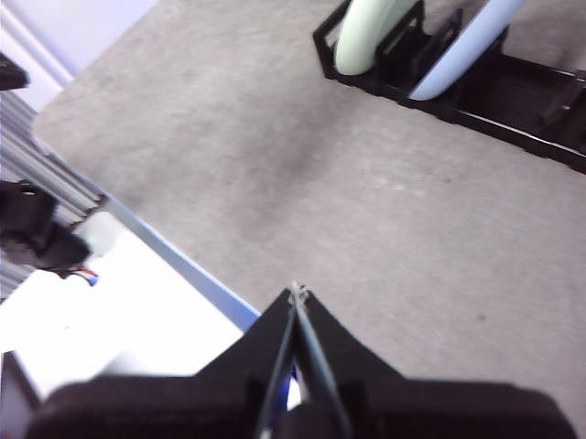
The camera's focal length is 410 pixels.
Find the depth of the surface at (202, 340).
19.3 inches
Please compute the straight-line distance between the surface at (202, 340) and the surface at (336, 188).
9.7 inches
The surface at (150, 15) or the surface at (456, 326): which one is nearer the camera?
the surface at (456, 326)
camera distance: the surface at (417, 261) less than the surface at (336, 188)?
yes
